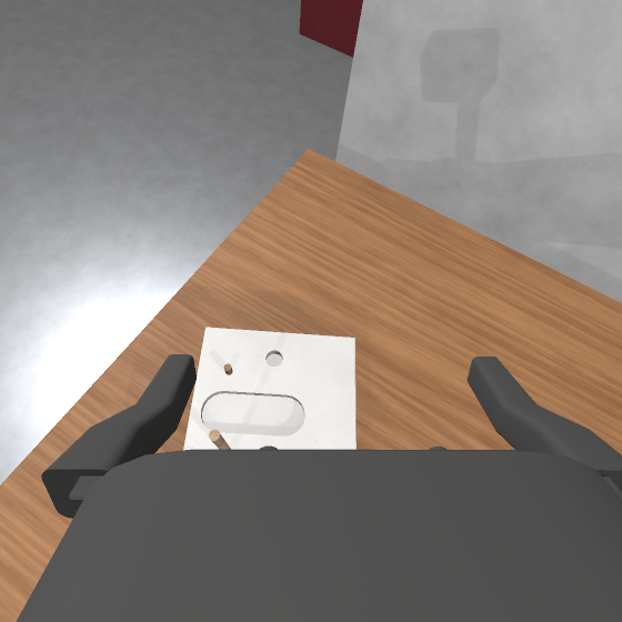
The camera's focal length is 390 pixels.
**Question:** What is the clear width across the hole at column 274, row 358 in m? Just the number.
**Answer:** 0.011

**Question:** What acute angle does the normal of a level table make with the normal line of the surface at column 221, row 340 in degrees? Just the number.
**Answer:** 0

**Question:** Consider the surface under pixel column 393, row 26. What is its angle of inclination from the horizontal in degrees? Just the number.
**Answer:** 90

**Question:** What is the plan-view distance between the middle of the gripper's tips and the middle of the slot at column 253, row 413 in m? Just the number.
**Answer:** 0.035

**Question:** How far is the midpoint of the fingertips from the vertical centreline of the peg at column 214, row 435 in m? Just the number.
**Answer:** 0.048

